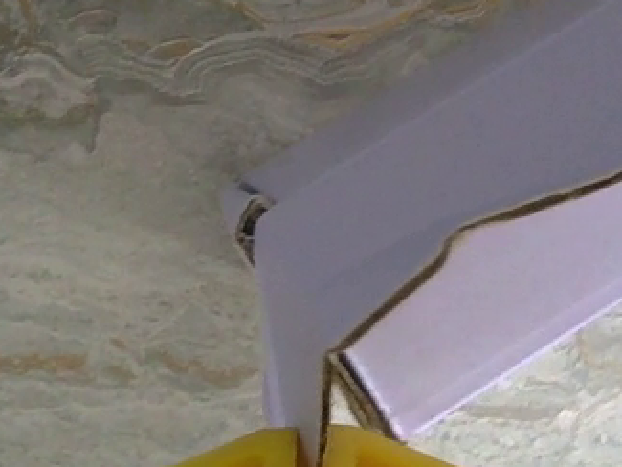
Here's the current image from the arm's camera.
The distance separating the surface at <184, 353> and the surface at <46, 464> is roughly 0.056 metres.
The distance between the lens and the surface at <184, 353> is 0.246 metres.
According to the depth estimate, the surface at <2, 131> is 0.237 metres from the camera.
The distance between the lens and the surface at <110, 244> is 0.242 metres.
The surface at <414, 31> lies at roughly 0.248 metres from the camera.
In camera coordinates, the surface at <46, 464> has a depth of 0.243 metres.
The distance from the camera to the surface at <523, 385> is 0.257 metres.
